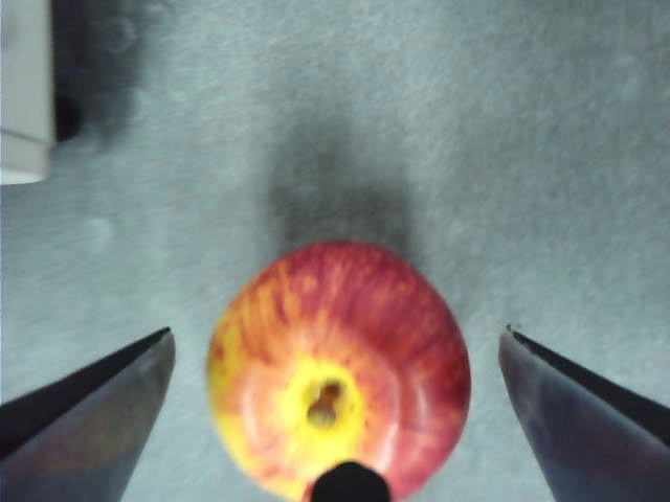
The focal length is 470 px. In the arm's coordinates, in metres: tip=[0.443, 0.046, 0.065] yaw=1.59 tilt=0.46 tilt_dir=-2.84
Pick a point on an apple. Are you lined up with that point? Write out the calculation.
Apple: at (340, 366)
Where the gripper would land: (342, 340)
Error right in the image ≈ 0.002 m
Error up in the image ≈ -0.003 m
Image right, in the arm's axes = (cos(yaw), sin(yaw)) = (cos(1.59), sin(1.59)) = (-0.019, 1.000)
Image up, in the arm's axes = (-sin(yaw), cos(yaw)) = (-1.000, -0.019)
Move = error right * image right + error up * image up = 0.002 * (-0.019, 1.000) + (-0.003) * (-1.000, -0.019) = (0.003, 0.002) m
Goal = tip + move = (0.443, 0.046) + (0.003, 0.002) = (0.446, 0.048) m
Length of the move = sqrt(0.003^2 + 0.002^2) = 0.004 m
Lined up (within 0.02 m)? 0.004 < 0.02, so yes
